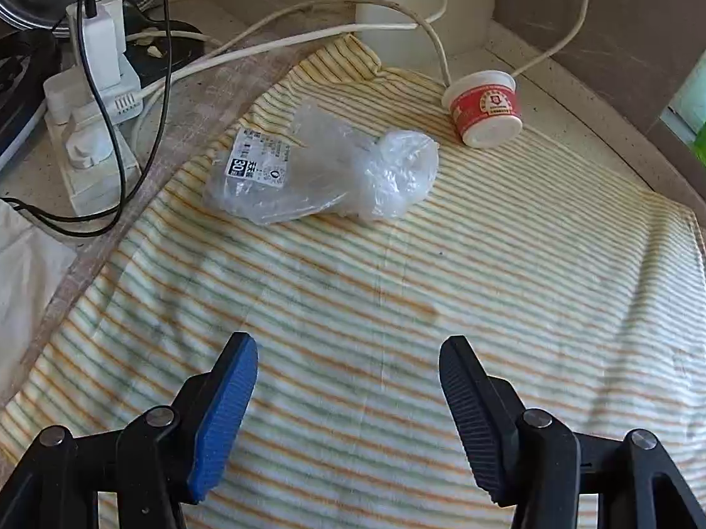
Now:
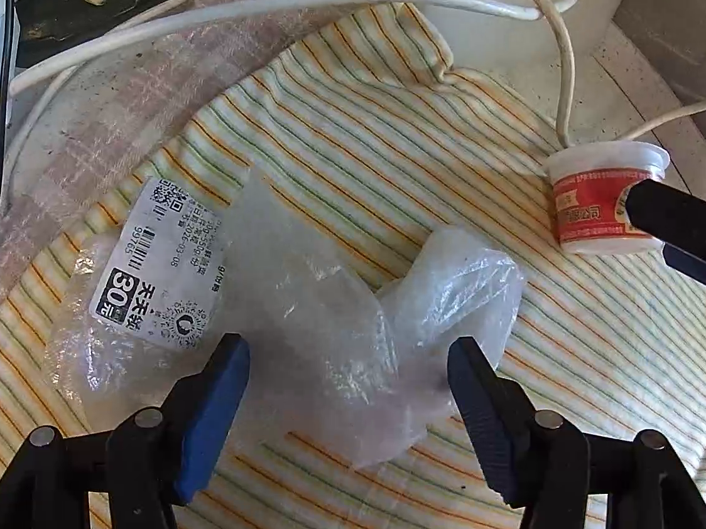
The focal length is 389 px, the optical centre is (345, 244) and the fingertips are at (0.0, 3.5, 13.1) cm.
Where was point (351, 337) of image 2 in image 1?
[366, 153]
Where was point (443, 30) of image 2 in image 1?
[372, 47]
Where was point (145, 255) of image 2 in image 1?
[247, 152]
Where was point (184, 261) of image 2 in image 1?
[268, 153]
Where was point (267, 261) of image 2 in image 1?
[315, 136]
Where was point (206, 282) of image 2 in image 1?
[280, 159]
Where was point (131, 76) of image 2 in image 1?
[205, 91]
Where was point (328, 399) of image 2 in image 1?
[360, 179]
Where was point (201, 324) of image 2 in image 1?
[283, 173]
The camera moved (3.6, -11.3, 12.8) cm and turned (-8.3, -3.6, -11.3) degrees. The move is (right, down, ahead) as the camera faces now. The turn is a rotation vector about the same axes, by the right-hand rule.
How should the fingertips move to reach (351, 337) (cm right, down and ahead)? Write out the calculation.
In image 1: (366, 153)
Lens distortion: small
Without the rotation = (366, 153) rotated by (8.3, 3.6, 11.3) degrees = (416, 99)
Shift in y = 99 − 337 = -238 px
Pixels from centre = 99 − 244 = -145 px
Depth = (focal length × move down − pixels from centre × move ahead) / shift = (389 × (-11.3) − (-145) × 12.8) / (-238) = (-4395.7 − (-1856)) / (-238) = -2539.7 / (-238) = 10.7 cm
Right of the camera = (x − centre x) × depth / focal length = (351 − 345) × 10.7 / 389 = 0.2 cm
Down from the camera = (y − centre y) × depth / focal length = (337 − 244) × 10.7 / 389 = 2.6 cm
From the fingertips = (right, down, depth) − fingertips = (0.2, 2.6, 10.7) − (0.0, 3.5, 13.1) = (0.2, -0.9, -2.4) cm
Is that point where the fingertips would close? maybe
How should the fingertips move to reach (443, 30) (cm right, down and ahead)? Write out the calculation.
In image 1: (372, 47)
Lens distortion: too large to triangulate
Depth by eye ≈ 17.9 cm
Right of the camera ≈ 5.2 cm
Down from the camera ≈ -11.4 cm
From the fingertips = (right, down, depth) − fingertips = (5.2, -11.4, 17.9) − (0.0, 3.5, 13.1) = (5.2, -14.9, 4.8) cm
Is that point where the fingertips would close? no
